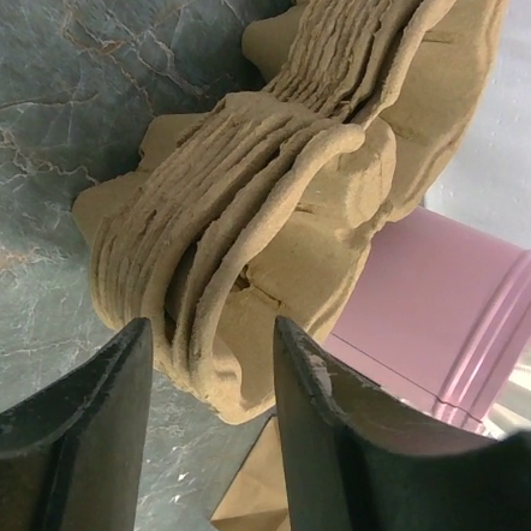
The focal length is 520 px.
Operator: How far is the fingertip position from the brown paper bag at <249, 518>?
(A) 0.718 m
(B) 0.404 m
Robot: (B)
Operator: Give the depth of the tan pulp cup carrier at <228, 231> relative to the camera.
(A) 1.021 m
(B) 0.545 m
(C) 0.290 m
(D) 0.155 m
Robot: (D)
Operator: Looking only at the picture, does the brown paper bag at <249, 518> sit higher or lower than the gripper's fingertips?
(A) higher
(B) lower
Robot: (B)
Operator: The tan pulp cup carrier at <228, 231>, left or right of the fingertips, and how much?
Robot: Right 0.006 m
